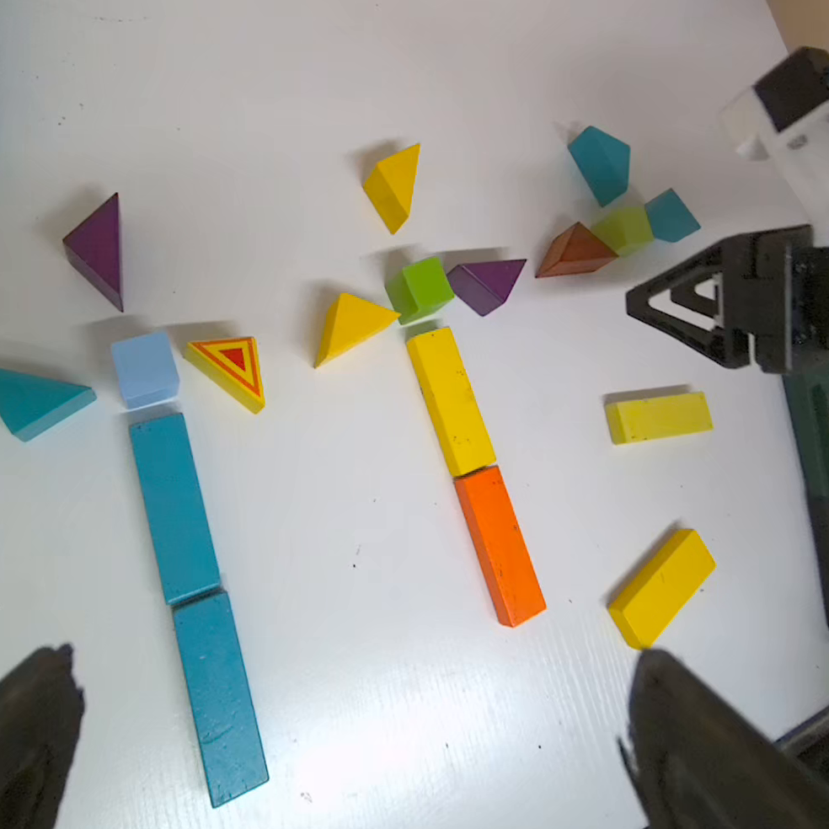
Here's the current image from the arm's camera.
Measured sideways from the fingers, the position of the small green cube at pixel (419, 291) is 0.04 m to the right.
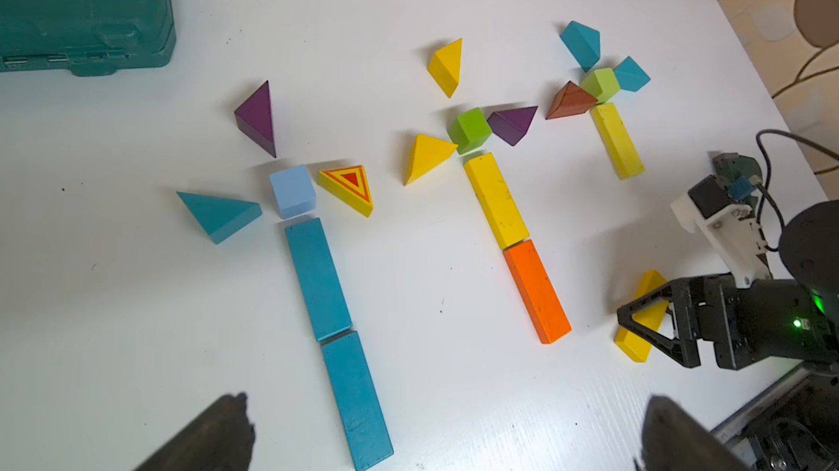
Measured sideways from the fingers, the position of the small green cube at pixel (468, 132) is 0.02 m to the right.
